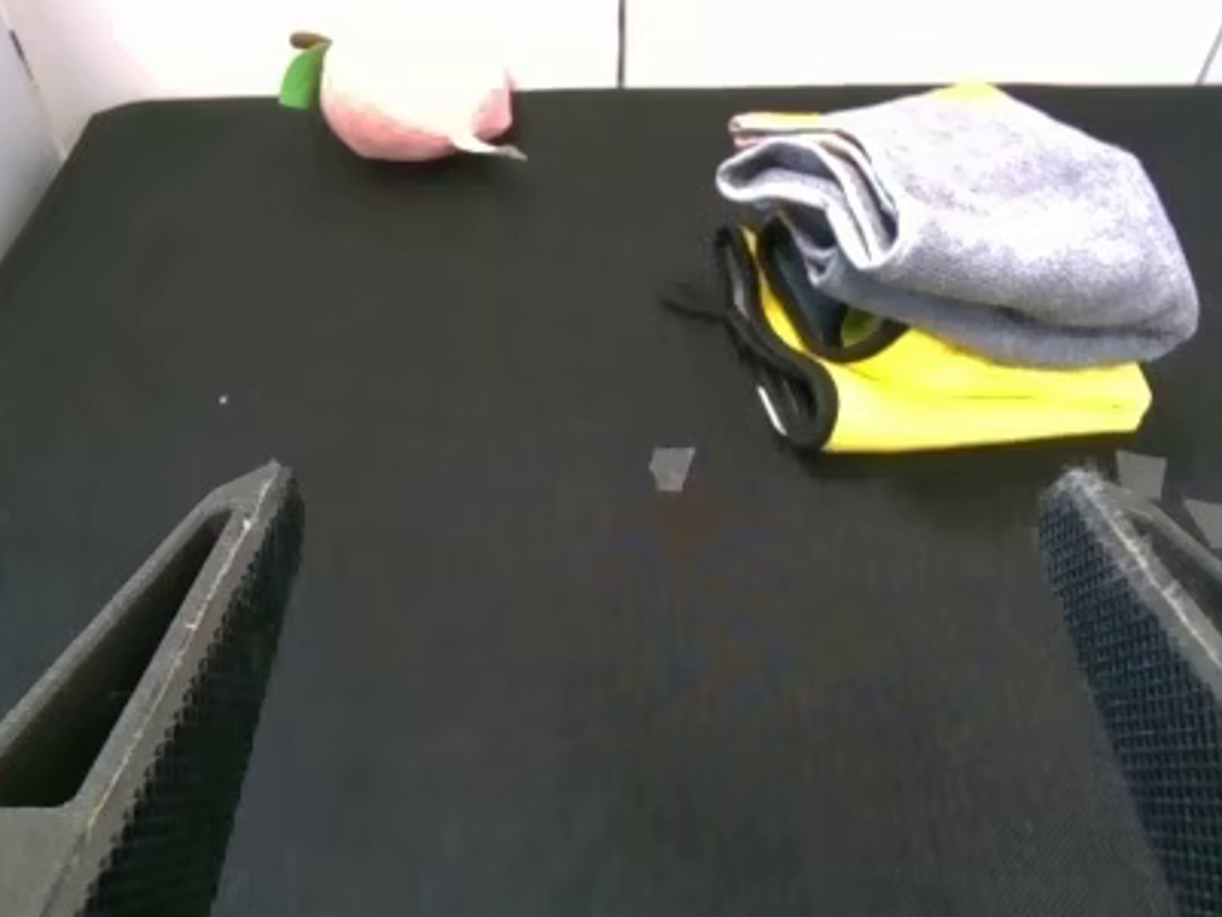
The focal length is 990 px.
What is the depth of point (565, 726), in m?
0.346
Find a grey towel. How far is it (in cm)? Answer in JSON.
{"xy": [976, 220], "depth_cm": 39.7}
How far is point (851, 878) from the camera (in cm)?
30.8
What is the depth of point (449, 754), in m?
0.338
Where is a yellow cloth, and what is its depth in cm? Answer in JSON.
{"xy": [927, 397], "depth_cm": 42.3}
